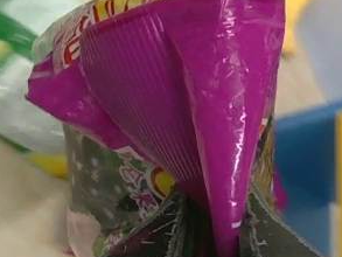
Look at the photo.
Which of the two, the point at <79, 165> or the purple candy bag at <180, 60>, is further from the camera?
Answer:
point at <79, 165>
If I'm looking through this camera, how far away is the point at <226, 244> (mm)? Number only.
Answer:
100
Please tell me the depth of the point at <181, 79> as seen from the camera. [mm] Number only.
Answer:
114
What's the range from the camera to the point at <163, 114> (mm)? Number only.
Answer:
120
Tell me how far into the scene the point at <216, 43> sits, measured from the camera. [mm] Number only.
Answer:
111
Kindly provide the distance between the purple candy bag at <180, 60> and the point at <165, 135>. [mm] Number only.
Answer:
19
